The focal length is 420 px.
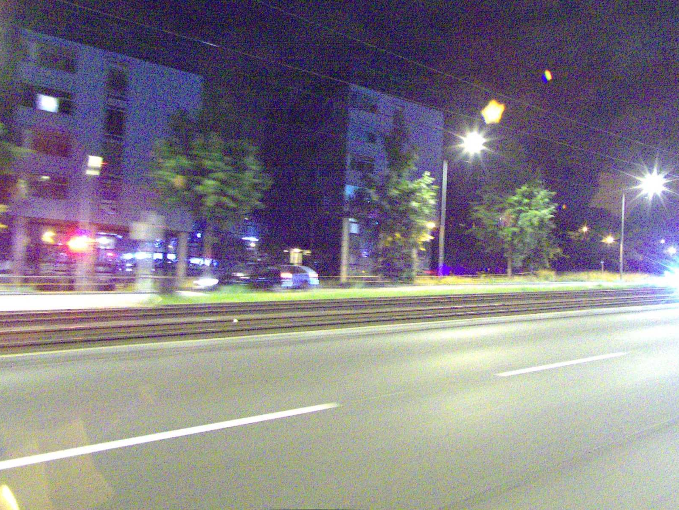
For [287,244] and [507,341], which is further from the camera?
[287,244]

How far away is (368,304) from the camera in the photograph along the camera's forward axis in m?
14.0

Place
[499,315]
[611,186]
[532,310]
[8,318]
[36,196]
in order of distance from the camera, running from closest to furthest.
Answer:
[8,318] < [499,315] < [532,310] < [36,196] < [611,186]

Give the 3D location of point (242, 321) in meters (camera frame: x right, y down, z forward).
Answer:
(-2.24, 1.48, 9.48)

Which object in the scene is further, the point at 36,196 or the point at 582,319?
the point at 36,196

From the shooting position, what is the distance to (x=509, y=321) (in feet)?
33.1

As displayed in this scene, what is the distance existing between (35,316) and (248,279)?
894 centimetres

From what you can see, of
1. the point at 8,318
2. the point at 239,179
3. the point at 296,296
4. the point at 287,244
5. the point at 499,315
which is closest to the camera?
the point at 8,318

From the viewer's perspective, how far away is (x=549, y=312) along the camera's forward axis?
11883 mm

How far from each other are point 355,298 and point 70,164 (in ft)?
98.1

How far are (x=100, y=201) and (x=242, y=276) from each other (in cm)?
3127

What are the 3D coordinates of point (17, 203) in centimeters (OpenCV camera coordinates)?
(-2515, -383, 3135)

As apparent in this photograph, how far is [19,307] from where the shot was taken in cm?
1113

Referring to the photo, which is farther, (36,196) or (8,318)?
(36,196)

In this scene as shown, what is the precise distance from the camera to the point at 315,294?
16.1m

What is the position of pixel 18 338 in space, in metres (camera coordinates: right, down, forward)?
(-5.78, 1.43, 7.22)

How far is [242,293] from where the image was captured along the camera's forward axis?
1509 centimetres

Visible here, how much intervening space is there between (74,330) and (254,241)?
49781 millimetres

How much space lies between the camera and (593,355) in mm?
6830

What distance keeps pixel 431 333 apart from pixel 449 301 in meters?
7.37

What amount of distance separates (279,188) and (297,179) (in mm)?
7033

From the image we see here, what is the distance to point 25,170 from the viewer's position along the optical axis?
1247 inches

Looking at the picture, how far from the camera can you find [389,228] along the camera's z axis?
117 ft
